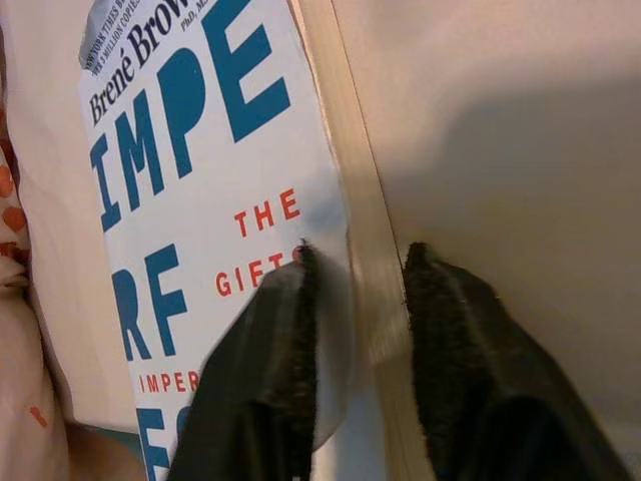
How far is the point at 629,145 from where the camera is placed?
0.07 metres

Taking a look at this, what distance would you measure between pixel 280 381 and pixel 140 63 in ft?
0.46

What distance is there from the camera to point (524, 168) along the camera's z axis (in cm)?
7.8

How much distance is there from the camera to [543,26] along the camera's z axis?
0.07 metres

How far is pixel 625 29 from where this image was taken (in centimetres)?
6.8

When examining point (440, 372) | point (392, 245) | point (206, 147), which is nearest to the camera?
point (440, 372)

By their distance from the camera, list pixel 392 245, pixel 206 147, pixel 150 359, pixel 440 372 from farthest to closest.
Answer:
pixel 150 359
pixel 206 147
pixel 392 245
pixel 440 372

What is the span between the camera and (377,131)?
0.10m

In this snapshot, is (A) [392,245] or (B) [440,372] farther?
(A) [392,245]

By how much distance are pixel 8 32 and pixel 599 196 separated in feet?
1.19

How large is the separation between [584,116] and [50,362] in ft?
1.16

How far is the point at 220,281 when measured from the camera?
132mm

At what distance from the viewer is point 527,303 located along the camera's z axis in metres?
0.08

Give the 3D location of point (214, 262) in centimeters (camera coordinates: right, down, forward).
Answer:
(-3.5, 0.8, 13.3)

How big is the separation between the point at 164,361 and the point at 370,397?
97mm

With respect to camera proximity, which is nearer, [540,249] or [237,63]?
[540,249]

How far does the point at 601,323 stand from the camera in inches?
2.97

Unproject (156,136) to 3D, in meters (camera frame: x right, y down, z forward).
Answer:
(-0.061, -0.038, 0.150)

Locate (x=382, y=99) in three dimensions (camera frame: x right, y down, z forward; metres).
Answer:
(0.014, -0.032, 0.094)

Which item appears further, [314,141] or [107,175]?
[107,175]

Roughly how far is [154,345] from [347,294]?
0.10m

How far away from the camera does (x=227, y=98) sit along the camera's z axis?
12.2 centimetres

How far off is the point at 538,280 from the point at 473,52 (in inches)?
1.90
